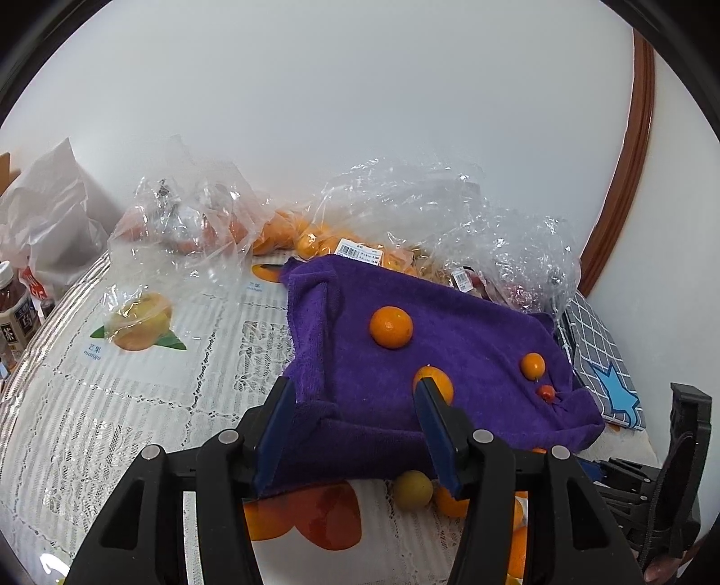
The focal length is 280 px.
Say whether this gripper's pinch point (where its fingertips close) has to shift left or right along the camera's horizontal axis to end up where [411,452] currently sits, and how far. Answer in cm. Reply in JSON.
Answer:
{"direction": "right", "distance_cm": 3.3}

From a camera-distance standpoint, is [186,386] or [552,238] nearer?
[186,386]

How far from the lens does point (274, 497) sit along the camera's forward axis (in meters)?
0.123

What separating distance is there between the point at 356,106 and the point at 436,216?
21.1 centimetres

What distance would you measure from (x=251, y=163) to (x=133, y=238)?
238mm

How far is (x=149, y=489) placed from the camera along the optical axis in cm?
4.6

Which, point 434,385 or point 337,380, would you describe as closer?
point 434,385

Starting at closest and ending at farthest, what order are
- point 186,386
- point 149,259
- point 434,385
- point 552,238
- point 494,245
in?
point 434,385, point 186,386, point 149,259, point 552,238, point 494,245

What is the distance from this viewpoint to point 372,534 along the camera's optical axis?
121mm

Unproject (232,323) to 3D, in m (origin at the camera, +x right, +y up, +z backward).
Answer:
(-0.105, -0.010, -0.220)

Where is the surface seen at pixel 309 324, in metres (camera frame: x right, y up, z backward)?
(-0.034, -0.009, -0.204)

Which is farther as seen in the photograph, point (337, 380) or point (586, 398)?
point (586, 398)

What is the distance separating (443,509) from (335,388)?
0.115 metres

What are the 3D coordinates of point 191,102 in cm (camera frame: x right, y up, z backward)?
(-24.7, 31.5, -27.0)

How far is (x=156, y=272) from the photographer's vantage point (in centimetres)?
20.8

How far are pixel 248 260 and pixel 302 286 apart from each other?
111mm

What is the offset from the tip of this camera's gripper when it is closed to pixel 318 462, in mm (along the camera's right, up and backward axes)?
(-20, -46, -2)

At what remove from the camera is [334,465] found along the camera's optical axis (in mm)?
138

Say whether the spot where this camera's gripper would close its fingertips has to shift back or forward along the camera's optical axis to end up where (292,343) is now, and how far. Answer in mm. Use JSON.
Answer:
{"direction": "forward", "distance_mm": 97}

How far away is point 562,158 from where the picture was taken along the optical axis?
404 mm

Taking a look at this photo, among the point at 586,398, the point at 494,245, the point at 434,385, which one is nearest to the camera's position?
the point at 434,385

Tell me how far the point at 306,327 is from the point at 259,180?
28.8cm

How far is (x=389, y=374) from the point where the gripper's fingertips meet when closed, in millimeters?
103

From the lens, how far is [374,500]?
141mm

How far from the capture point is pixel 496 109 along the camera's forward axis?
344mm

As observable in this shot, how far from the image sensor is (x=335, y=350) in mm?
229

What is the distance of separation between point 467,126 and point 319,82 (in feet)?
0.827
